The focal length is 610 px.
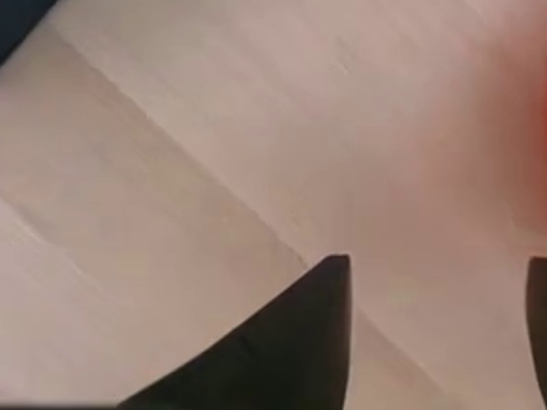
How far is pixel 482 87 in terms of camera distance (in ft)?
0.685

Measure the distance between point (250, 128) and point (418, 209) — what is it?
0.220ft

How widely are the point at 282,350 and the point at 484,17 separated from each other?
17.5 centimetres

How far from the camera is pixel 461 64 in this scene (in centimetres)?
20.9

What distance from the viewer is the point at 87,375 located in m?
0.233

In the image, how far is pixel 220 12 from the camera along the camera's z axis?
0.217 metres

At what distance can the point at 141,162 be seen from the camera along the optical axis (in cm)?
22.5

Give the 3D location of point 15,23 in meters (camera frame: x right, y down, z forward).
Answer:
(-0.085, -0.061, 0.222)

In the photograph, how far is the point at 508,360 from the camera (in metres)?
0.219

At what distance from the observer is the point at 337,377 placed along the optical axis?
8.7cm

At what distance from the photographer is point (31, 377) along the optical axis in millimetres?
234

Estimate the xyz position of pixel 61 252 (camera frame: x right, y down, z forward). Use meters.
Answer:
(-0.073, 0.017, 0.230)

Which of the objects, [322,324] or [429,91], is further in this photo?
[429,91]

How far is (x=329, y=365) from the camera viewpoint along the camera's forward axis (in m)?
0.081

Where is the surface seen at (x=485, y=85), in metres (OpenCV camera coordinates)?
(0.076, -0.043, 0.209)

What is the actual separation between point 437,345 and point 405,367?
15 millimetres

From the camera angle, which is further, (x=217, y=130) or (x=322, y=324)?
(x=217, y=130)

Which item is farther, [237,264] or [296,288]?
[237,264]

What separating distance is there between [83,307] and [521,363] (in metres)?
0.162

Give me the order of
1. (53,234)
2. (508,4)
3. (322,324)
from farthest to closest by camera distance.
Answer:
(53,234) > (508,4) > (322,324)

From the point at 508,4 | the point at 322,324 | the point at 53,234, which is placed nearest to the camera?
the point at 322,324

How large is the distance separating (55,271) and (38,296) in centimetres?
1.0

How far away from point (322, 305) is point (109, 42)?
168 millimetres
